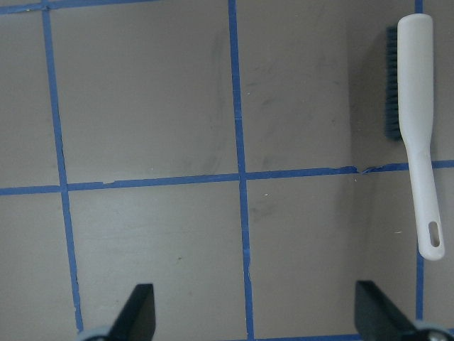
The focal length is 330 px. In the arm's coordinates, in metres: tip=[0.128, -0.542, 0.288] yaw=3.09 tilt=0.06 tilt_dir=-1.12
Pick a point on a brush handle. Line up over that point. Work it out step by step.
Brush handle: at (415, 28)
Going straight down, the gripper lands at: (244, 205)
Offset right in the image: about 0.194 m
Offset up in the image: about 0.208 m
Image right, in the arm's axes = (cos(yaw), sin(yaw)) = (cos(3.09), sin(3.09)) = (-0.999, 0.052)
Image up, in the arm's axes = (-sin(yaw), cos(yaw)) = (-0.052, -0.999)
Move = offset right * image right + offset up * image up = 0.194 * (-0.999, 0.052) + 0.208 * (-0.052, -0.999) = (-0.205, -0.198) m
New position = tip + move = (0.128, -0.542) + (-0.205, -0.198) = (-0.077, -0.740) m
Distance to move = sqrt((-0.205)^2 + (-0.198)^2) = 0.285 m
Lined up before moving (within 0.02 m)? 0.285 >= 0.02, so no
